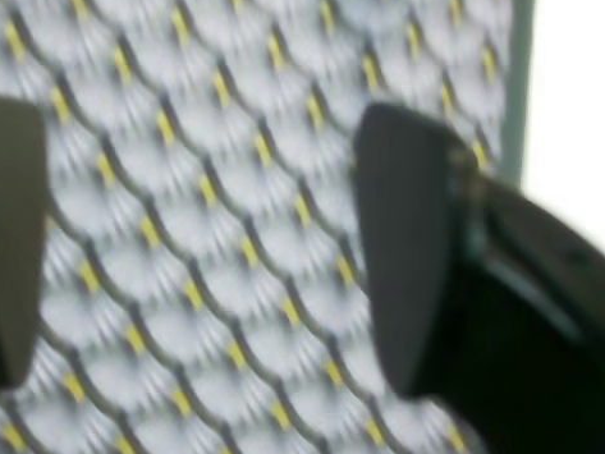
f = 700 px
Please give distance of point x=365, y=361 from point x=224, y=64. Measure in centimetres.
That's roughly 12.8 cm.

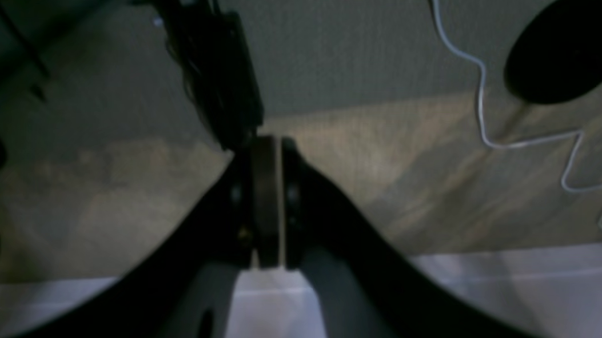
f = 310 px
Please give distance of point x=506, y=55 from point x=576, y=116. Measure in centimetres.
That's roughly 26.6 cm.

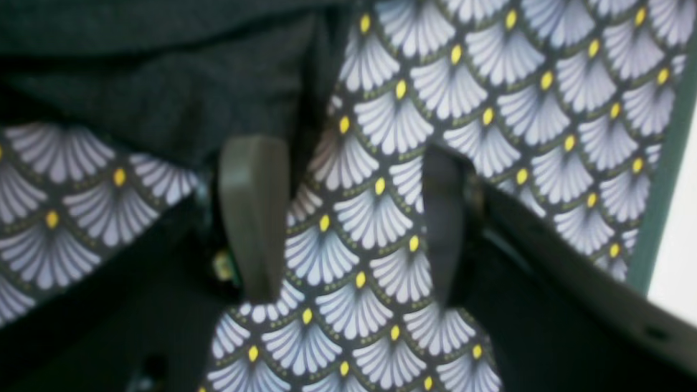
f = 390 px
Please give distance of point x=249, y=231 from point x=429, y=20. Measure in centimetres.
That's roughly 12.0 cm.

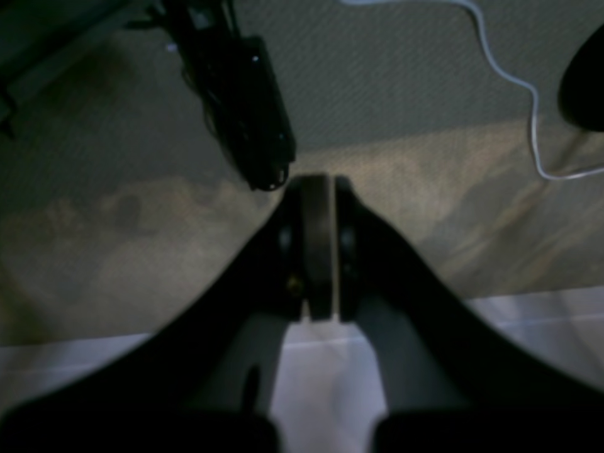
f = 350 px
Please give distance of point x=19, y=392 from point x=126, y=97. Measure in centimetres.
That's roughly 109.4 cm.

